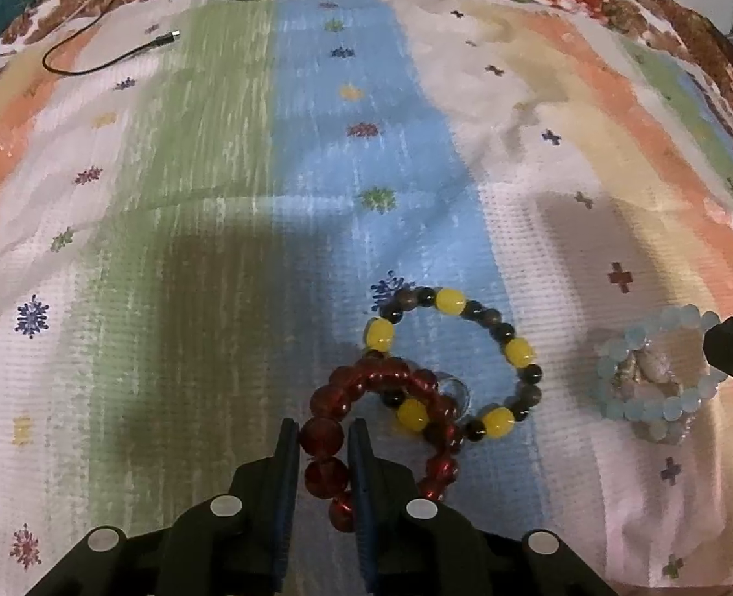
> How far into the scene is the surface at <612, 77>, counting from the camera, in centimeters?
36.4 cm
> From the camera's point of view, is the surface at <227, 321> more than 9 cm away?
Yes
> Please report the distance between the lens and the surface at <581, 214>. Report lengths in centimeters.
22.4 cm
> Depth check: is the surface at <335, 341> in front of the surface at <269, 191> from the camera's point of view?
Yes
> How far apart, point to point, are the surface at <269, 191> and the surface at <581, 214>, in centimeters?
19.0 cm
> So how far away from us is the surface at <616, 325> in this picture, in centimeters?
19.0 cm
